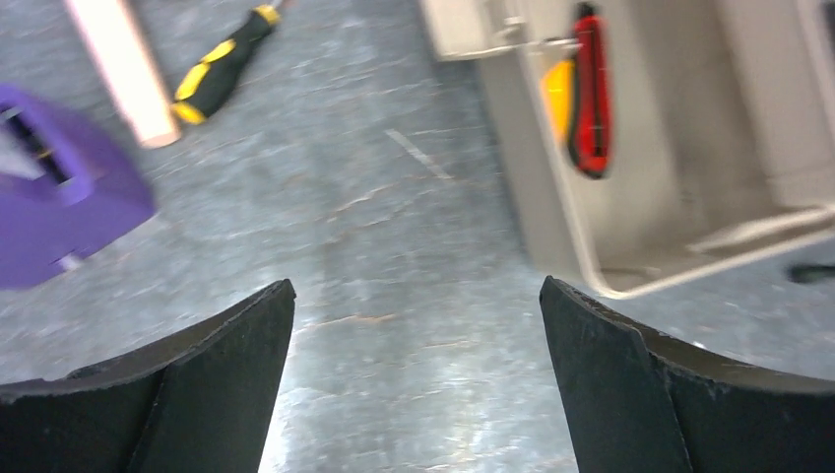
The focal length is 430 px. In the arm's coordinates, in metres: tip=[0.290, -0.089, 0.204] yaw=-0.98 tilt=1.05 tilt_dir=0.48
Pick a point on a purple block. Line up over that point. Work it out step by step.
Purple block: pixel (59, 187)
Where the gripper would land: (372, 299)
Gap right in the image ≈ -0.183 m
Gap up in the image ≈ 0.061 m
Image right, in the arm's axes = (cos(yaw), sin(yaw)) = (cos(-0.98), sin(-0.98)) = (0.557, -0.830)
Image up, in the arm's axes = (-sin(yaw), cos(yaw)) = (0.830, 0.557)
Move = gap right × image right + gap up × image up = -0.183 × (0.557, -0.830) + 0.061 × (0.830, 0.557) = (-0.051, 0.186) m
New position = tip + move = (0.290, -0.089) + (-0.051, 0.186) = (0.239, 0.097) m
Length of the move = √((-0.051)² + 0.186²) = 0.193 m
Lined up before moving (within 0.02 m)? 0.193 ≥ 0.02, so no
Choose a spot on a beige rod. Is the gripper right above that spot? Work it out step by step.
Beige rod: pixel (124, 70)
Where the gripper would land: (372, 299)
Gap right in the image ≈ -0.173 m
Gap up in the image ≈ 0.152 m
Image right, in the arm's axes = (cos(yaw), sin(yaw)) = (cos(-0.98), sin(-0.98)) = (0.557, -0.830)
Image up, in the arm's axes = (-sin(yaw), cos(yaw)) = (0.830, 0.557)
Move = gap right × image right + gap up × image up = -0.173 × (0.557, -0.830) + 0.152 × (0.830, 0.557) = (0.030, 0.228) m
New position = tip + move = (0.290, -0.089) + (0.030, 0.228) = (0.320, 0.139) m
Length of the move = √(0.030² + 0.228²) = 0.230 m
Lined up (within 0.02 m)? 0.230 ≥ 0.02, so no
